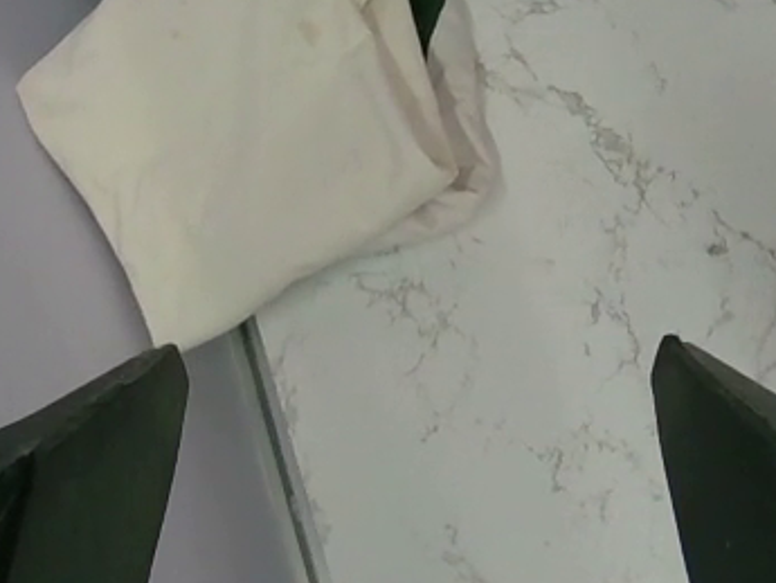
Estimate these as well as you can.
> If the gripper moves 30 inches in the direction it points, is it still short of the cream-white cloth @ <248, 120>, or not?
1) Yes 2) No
2
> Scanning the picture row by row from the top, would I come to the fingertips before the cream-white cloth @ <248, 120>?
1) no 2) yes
1
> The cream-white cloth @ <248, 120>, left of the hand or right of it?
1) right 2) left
2
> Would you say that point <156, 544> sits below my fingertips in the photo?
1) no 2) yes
2
